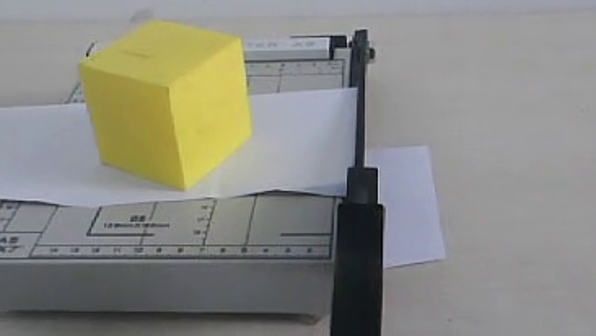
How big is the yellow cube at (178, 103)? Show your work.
Actual size ≈ 8.2 cm
Opposite edges: (90, 115), (249, 94)
Apparent size = √((249 − 90)² + (115 − 94)²) = 160 px
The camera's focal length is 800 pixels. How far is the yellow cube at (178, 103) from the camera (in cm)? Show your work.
Distance from the camera = focal length × actual size / apparent size = 800 × 8.2 / 160 = 41.0 cm
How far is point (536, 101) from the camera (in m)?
0.531
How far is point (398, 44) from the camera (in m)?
0.616
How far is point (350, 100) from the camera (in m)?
0.471
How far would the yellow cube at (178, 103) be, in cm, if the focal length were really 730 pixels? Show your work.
Distance from the camera = focal length × actual size / apparent size = 730 × 8.2 / 160 = 37.4 cm
